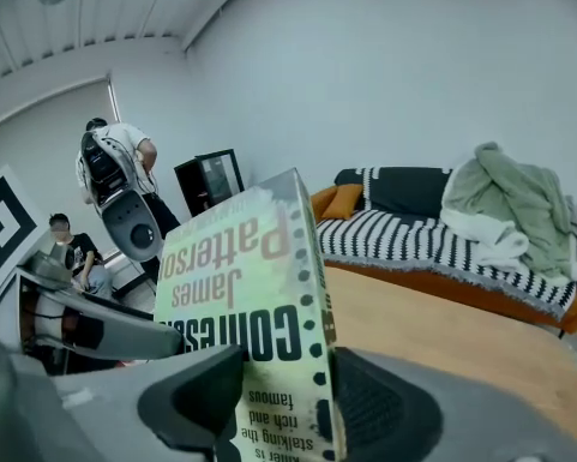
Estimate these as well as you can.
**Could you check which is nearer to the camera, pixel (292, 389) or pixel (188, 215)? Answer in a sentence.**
Between pixel (188, 215) and pixel (292, 389), the nearer to the camera turns out to be pixel (292, 389).

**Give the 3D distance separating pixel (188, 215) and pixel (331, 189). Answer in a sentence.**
Pixel (188, 215) and pixel (331, 189) sit about 184.2 centimetres from each other.

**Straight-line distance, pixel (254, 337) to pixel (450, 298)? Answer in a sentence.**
The real-world distance between pixel (254, 337) and pixel (450, 298) is approximately 87.8 centimetres.

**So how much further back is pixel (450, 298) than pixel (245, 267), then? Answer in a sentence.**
The distance from the camera to pixel (450, 298) minus the distance to pixel (245, 267) comes out to 46.7 centimetres.

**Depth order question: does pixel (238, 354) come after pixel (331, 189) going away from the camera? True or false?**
False.

